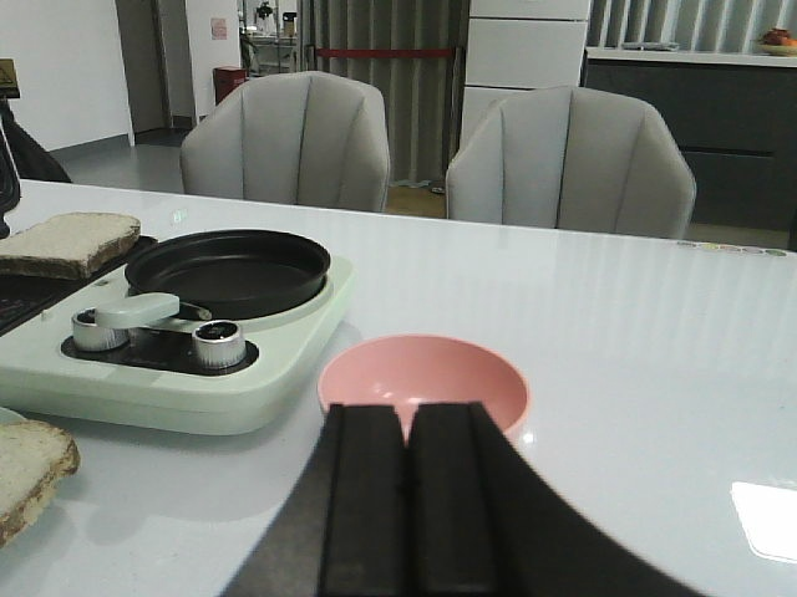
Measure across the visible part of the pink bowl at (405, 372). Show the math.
Actual size ≈ 13.1 cm
Edge pixels: (318, 384), (528, 389)
Apparent size = √((528 − 318)² + (389 − 384)²) = 210 px
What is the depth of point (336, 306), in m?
0.502
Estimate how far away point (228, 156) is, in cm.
137.6
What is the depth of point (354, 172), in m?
1.311
